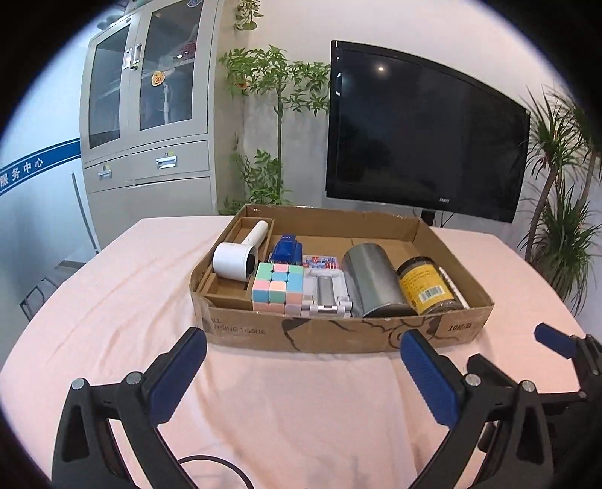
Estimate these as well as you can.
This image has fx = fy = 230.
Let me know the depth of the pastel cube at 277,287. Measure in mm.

It's roughly 254 mm from the lens.

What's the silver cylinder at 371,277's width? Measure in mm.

Somewhere near 72 mm.

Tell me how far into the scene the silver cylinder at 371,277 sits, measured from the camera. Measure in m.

Close to 0.303 m.

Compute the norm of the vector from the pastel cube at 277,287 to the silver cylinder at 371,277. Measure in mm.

Approximately 130 mm.

